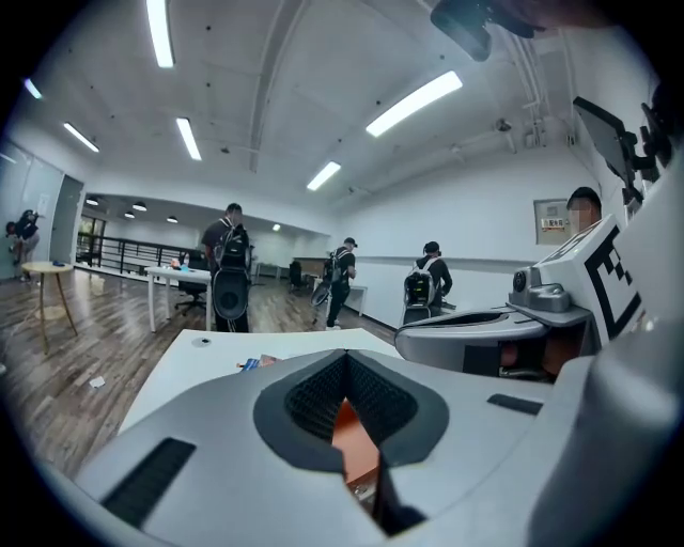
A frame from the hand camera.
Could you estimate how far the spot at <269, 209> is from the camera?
Estimated at 400 cm.
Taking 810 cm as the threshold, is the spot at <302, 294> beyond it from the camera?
No
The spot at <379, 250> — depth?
Roughly 345 cm from the viewpoint.
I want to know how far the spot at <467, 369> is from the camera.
The camera is 9 cm from the spot at <467, 369>.
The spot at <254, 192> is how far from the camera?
I'd say 368 cm.
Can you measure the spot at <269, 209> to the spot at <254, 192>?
About 61 cm.
